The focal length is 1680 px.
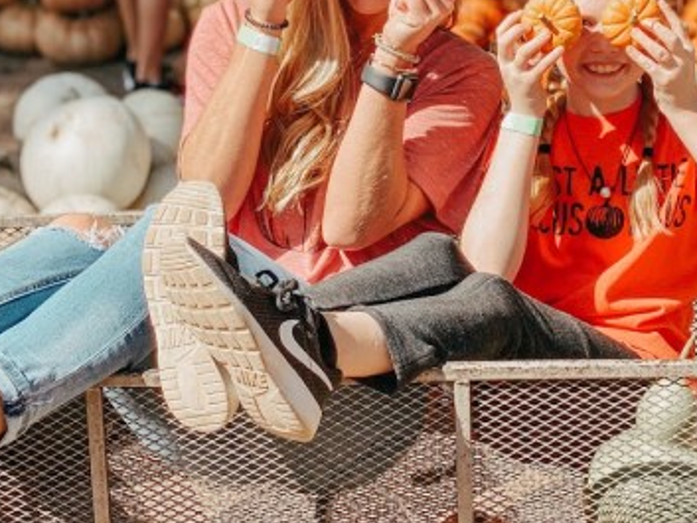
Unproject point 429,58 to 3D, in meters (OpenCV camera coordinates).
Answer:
(0.16, -0.39, 3.24)

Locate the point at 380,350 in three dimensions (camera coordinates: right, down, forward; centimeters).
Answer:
(5, 13, 254)

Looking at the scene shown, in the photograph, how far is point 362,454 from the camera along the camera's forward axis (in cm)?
267

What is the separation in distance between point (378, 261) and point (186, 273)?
1.74 feet

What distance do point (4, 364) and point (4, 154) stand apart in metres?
3.78

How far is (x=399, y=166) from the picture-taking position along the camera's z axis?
9.84 ft

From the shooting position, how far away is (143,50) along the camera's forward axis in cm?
730

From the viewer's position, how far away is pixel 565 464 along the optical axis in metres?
2.63

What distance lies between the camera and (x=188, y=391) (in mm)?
2412

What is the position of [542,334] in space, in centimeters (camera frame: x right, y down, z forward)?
(32, 12, 280)

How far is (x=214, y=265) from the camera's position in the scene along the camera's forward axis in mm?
2372

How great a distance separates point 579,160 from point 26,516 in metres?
1.26

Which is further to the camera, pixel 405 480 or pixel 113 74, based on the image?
pixel 113 74

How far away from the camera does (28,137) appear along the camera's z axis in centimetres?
566

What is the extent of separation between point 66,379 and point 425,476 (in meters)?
0.58

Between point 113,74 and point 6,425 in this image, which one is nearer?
point 6,425

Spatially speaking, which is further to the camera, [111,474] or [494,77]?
[494,77]

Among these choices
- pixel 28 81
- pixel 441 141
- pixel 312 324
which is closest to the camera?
pixel 312 324

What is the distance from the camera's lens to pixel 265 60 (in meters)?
3.01

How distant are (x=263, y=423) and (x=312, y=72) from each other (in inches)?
37.9

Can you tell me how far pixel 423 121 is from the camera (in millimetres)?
3165

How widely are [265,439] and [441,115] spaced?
32.8 inches

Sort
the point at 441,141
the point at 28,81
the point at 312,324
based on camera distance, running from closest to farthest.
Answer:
the point at 312,324 → the point at 441,141 → the point at 28,81
